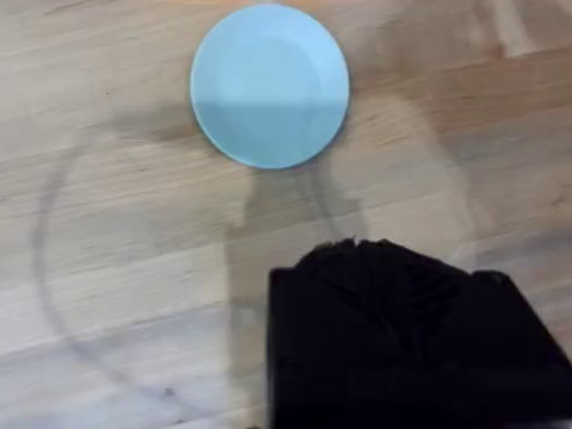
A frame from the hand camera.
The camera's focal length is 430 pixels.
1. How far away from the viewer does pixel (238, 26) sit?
Roughly 31 centimeters
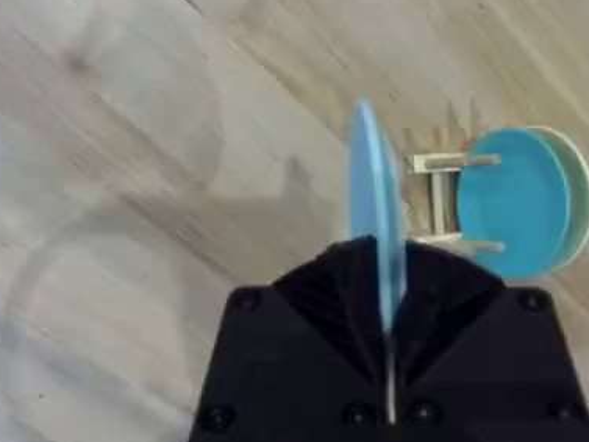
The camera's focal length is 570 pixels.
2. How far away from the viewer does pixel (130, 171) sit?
Roughly 40 centimeters
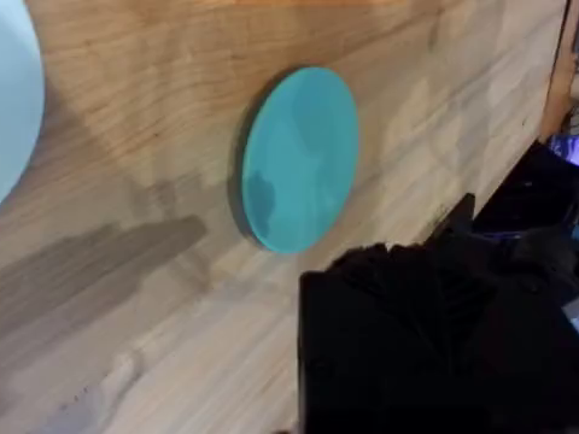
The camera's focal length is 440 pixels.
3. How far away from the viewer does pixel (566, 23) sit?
Roughly 164 centimeters
